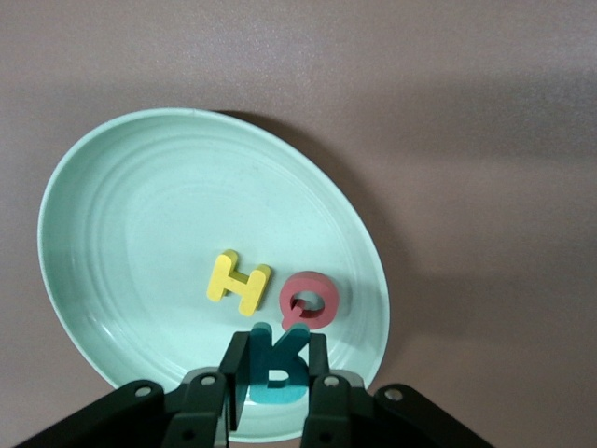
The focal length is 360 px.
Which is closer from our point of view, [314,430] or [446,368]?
[314,430]

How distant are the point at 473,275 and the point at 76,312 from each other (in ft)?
0.764

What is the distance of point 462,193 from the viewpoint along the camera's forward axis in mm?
168

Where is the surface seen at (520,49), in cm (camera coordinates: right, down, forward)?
(8.8, -7.2, 14.4)

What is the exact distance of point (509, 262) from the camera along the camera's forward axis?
17.4 centimetres

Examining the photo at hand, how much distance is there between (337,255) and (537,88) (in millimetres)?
114

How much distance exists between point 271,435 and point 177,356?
3.11 inches

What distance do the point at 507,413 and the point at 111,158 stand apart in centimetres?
26.1

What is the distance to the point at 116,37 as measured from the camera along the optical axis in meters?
0.180

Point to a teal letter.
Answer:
(280, 373)

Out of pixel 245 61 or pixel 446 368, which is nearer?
pixel 245 61

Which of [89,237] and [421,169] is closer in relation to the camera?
[421,169]

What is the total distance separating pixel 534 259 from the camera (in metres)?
0.171

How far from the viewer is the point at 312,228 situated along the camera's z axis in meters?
0.186

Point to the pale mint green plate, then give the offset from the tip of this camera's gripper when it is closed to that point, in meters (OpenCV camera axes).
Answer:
[168, 205], offset (-0.064, -0.075, 0.038)

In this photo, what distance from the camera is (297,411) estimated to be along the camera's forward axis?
0.704ft

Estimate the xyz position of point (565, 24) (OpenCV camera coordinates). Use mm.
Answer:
(102, -78, 139)

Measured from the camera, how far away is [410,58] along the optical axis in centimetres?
15.4

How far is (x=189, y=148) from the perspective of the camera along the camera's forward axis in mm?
184
